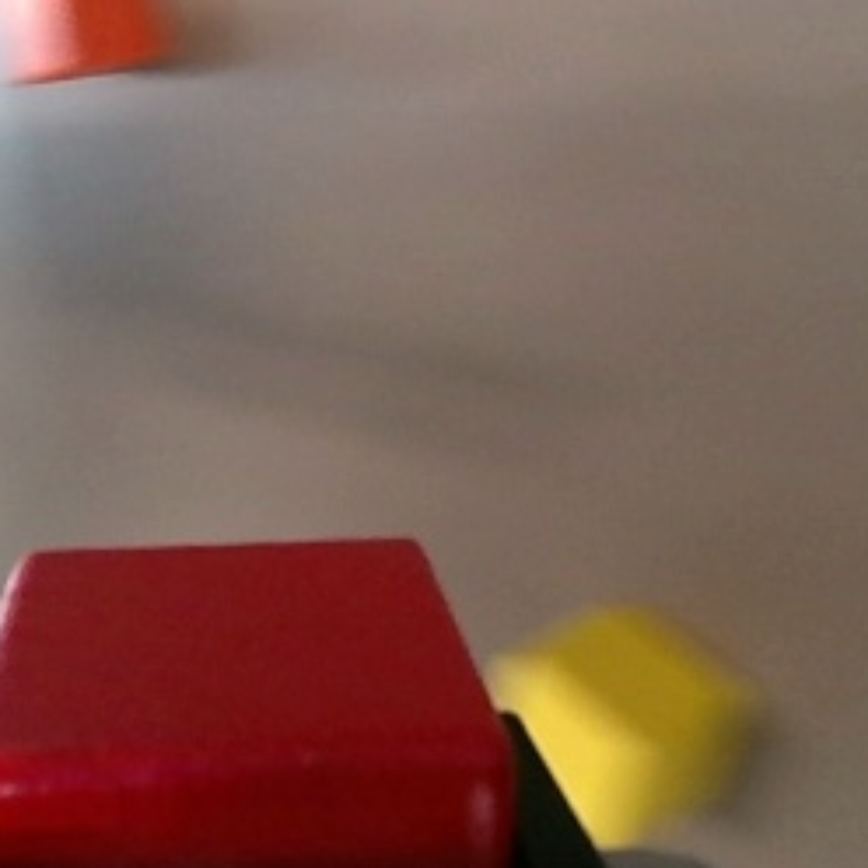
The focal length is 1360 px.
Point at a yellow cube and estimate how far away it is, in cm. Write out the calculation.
Position in the image: (624, 715)
Edge pixels: (574, 617), (706, 810)
Apparent span = sqrt((706 - 574)^2 + (810 - 617)^2) = 234 px
Physical span ≈ 7.3 cm
Depth = focal length * physical span / apparent span = 1360 * 7.3 / 234 = 42.4 cm
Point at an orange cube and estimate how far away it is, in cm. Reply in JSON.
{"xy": [75, 12], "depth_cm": 57.1}
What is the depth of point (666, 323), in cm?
40.4
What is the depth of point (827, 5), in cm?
33.9
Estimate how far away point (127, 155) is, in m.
0.65
